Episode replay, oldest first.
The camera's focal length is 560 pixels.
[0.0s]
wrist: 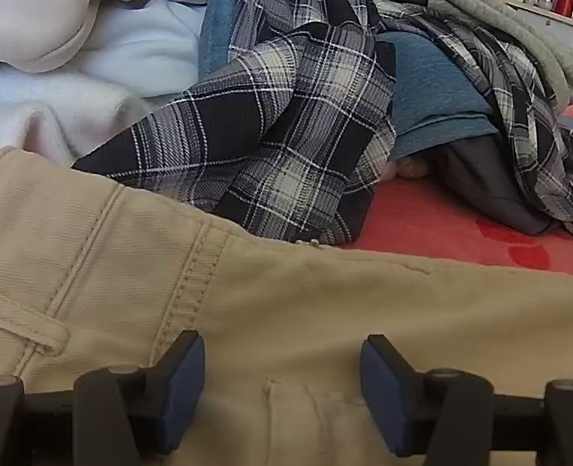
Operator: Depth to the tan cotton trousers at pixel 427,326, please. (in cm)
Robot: 16.6
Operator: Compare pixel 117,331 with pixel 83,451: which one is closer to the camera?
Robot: pixel 83,451
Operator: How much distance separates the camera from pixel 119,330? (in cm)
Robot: 14.6
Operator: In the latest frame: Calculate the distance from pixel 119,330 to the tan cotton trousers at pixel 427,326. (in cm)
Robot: 9.0
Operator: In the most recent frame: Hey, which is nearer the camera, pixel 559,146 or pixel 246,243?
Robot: pixel 246,243
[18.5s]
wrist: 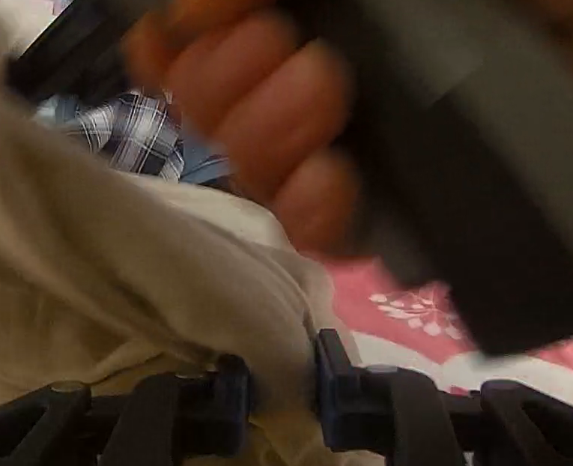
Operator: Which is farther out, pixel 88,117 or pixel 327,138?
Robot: pixel 88,117
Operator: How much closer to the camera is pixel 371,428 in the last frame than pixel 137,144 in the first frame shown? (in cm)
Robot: 11.4
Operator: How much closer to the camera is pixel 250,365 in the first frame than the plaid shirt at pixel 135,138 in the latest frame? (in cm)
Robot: 28.4
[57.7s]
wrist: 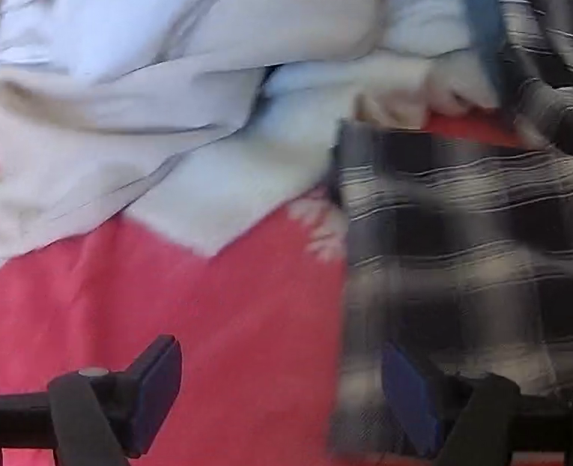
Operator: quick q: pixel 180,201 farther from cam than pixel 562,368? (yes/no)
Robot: Yes.
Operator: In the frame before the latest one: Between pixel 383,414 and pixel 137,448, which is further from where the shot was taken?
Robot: pixel 383,414
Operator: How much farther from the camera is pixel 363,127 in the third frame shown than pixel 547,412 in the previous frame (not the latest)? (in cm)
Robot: 23.2
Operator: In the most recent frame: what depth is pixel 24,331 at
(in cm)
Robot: 27.8
